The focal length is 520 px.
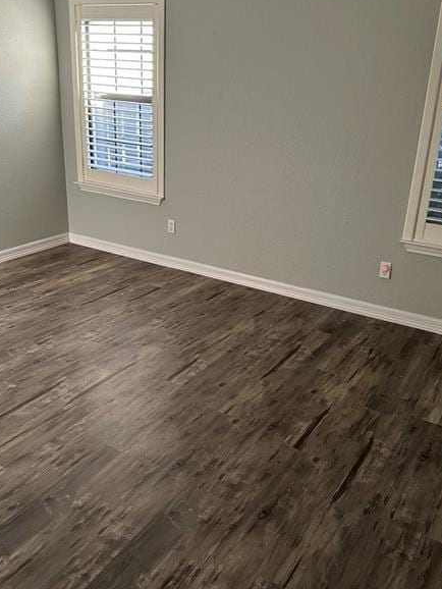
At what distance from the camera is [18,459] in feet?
7.47

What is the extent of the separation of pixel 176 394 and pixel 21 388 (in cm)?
81

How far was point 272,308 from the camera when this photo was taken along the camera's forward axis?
389cm

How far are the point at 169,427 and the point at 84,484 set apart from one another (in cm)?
50

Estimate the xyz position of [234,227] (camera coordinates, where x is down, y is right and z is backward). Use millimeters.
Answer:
(-534, 111, -4176)

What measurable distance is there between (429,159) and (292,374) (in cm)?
162

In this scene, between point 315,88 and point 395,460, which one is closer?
point 395,460

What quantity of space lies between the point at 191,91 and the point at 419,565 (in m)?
3.43

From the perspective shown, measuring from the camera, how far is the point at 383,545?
1929 millimetres

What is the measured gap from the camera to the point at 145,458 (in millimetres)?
2313

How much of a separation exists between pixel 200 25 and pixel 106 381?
266 centimetres

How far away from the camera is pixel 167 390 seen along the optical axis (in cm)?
281

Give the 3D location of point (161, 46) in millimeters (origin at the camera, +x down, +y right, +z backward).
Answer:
(-1910, -458, -3992)

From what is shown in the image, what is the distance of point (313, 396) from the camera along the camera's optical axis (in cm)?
281

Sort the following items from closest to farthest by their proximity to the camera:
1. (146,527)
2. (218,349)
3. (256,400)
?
(146,527), (256,400), (218,349)

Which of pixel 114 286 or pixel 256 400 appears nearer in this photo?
pixel 256 400

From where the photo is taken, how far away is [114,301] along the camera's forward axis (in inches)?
153

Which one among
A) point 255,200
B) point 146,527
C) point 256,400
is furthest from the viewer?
point 255,200

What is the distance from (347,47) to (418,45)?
444 millimetres

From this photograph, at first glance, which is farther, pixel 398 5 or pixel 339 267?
pixel 339 267

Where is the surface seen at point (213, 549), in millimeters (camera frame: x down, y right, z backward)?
(902, -26, -1883)

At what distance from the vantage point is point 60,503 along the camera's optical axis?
2054mm

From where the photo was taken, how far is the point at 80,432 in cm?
245
